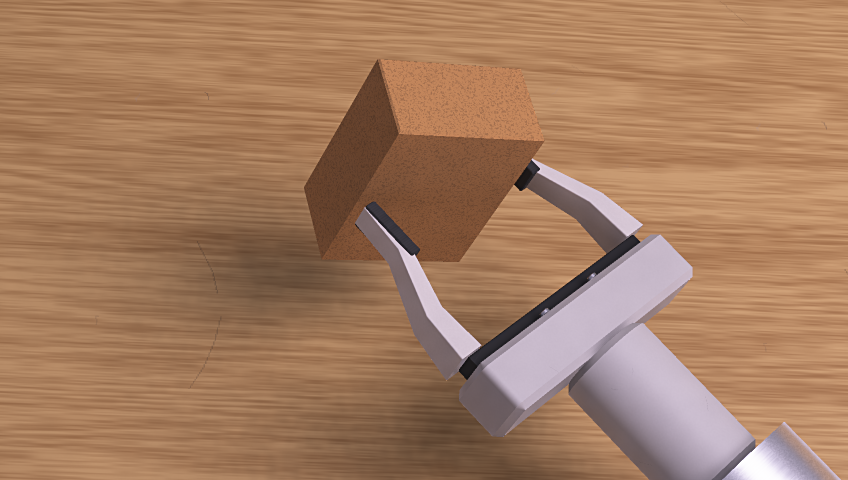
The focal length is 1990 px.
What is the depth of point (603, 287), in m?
0.847
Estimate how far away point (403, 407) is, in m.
0.930
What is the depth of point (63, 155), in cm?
99.3
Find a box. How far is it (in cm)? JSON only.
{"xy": [423, 157], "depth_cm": 82.6}
